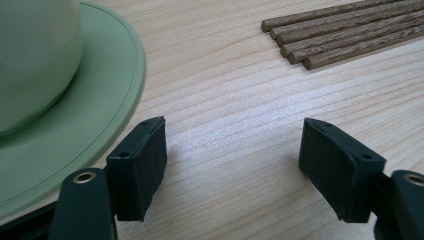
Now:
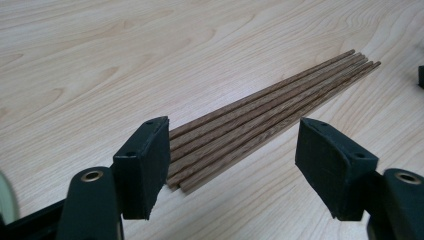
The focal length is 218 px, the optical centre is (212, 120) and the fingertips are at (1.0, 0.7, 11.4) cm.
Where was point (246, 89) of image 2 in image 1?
out of view
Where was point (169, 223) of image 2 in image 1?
[292, 92]
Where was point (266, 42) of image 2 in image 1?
out of view
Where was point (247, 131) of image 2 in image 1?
[383, 26]
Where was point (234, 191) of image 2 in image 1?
[367, 79]
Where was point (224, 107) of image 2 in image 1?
[354, 3]
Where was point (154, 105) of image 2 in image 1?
out of view
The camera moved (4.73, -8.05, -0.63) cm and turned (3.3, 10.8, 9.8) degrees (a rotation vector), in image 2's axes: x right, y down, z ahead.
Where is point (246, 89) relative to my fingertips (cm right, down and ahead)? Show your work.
Match in image 1: out of view, so can't triangulate
Depth ≈ 20.6 cm
Right of the camera = (x - centre x) · depth / focal length = (246 - 212) · 20.6 / 218 = 3.2 cm
Down from the camera = (y - centre y) · depth / focal length = (89 - 120) · 20.6 / 218 = -2.9 cm
From the fingertips = (right, down, depth) - fingertips = (3.2, -2.9, 20.6) - (1.0, 0.7, 11.4) = (2.2, -3.6, 9.2) cm
Between the fingers? no
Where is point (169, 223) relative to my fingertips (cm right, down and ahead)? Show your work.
Match in image 1: (292, 92)
Lens distortion: small
Corrected for the turn = (292, 92) rotated by (-3.3, -10.8, -9.8) degrees = (243, 97)
Parallax in y = 97 - 223 = -126 px
Pixels from centre = 97 - 120 = -23 px
Depth = (focal length · move down - pixels from centre · move ahead) / parallax = (218 · (-8.05) - (-23) · (-0.63)) / (-126) = (-1754.9 - 14.49) / (-126) = -1769.39 / (-126) = 14.0 cm
Right of the camera = (x - centre x) · depth / focal length = (169 - 212) · 14.0 / 218 = -2.8 cm
Down from the camera = (y - centre y) · depth / focal length = (223 - 120) · 14.0 / 218 = 6.6 cm
From the fingertips = (right, down, depth) - fingertips = (-2.8, 6.6, 14.0) - (1.0, 0.7, 11.4) = (-3.8, 5.9, 2.6) cm
Between the fingers? no
